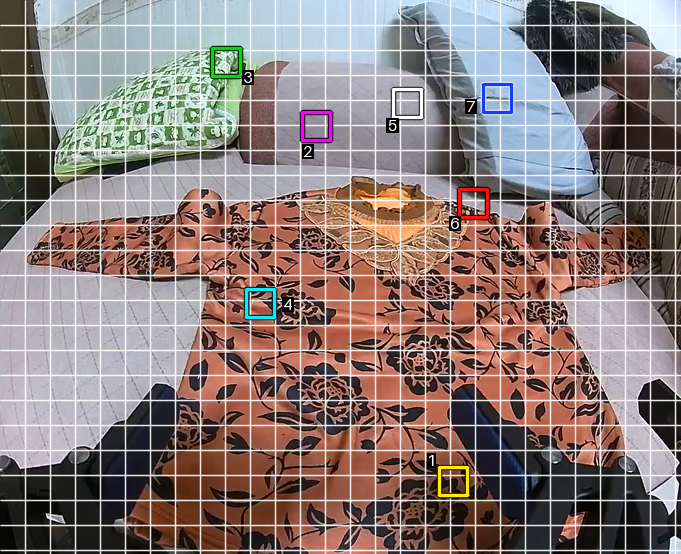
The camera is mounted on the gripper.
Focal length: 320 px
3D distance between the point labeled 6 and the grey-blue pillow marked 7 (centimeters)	23.8
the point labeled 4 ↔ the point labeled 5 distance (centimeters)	55.9
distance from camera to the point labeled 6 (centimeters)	58.2
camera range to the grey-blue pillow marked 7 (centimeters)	52.9
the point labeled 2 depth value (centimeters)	64.4
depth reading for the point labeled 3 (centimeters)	64.1
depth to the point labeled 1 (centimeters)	20.8
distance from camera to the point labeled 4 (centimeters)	33.6
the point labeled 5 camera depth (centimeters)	62.7
